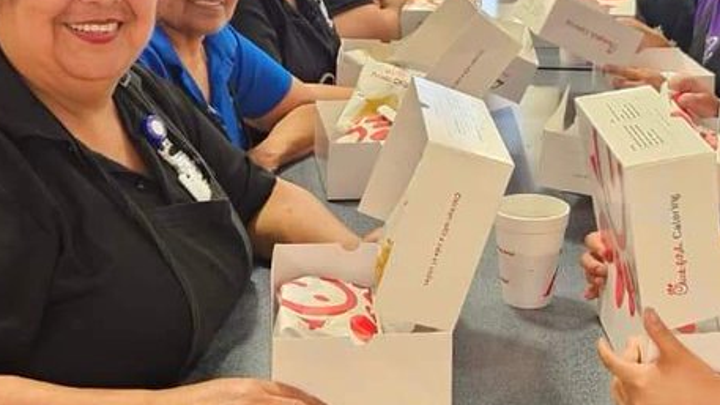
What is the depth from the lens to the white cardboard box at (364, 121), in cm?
207.6
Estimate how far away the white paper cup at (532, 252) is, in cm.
162.2
